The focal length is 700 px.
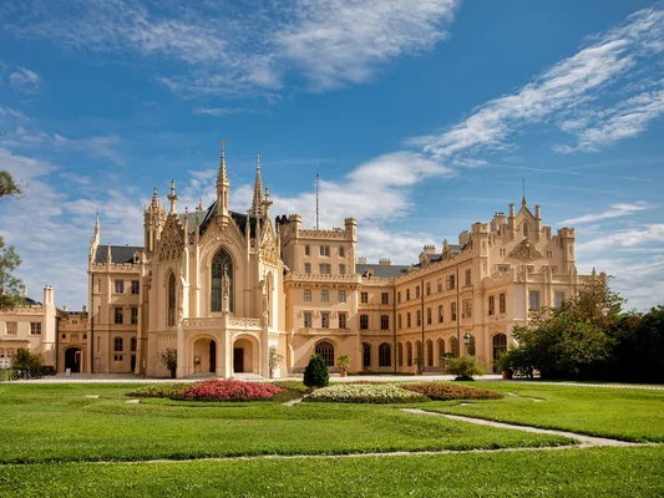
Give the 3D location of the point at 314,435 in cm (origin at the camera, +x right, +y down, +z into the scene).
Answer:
(-42, 449, 1698)

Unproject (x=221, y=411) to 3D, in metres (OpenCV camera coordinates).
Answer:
(-3.82, 5.60, 24.20)

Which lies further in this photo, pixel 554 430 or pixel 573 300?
pixel 573 300

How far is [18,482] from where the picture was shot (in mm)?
11824

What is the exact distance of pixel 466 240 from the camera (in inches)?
2899

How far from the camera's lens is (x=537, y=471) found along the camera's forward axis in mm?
12489

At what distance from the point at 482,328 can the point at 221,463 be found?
48933mm

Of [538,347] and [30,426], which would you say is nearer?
[30,426]

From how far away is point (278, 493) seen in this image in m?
11.0

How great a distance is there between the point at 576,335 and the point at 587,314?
4135mm

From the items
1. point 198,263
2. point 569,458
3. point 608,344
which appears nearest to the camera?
point 569,458

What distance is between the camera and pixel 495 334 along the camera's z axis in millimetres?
58385

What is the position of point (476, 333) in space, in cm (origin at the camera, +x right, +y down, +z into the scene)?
(1237, 720, 6040)

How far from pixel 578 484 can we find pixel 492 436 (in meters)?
5.00

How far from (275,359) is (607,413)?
38.5 metres

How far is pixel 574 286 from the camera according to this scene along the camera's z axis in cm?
5698

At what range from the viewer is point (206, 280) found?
58.0 metres

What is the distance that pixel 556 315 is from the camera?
48152 millimetres

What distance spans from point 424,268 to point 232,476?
6032 centimetres

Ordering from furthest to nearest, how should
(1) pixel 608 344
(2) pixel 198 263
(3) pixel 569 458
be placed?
(2) pixel 198 263 → (1) pixel 608 344 → (3) pixel 569 458

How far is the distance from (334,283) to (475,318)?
16.0 metres

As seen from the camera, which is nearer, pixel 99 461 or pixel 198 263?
pixel 99 461

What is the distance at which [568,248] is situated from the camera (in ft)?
203
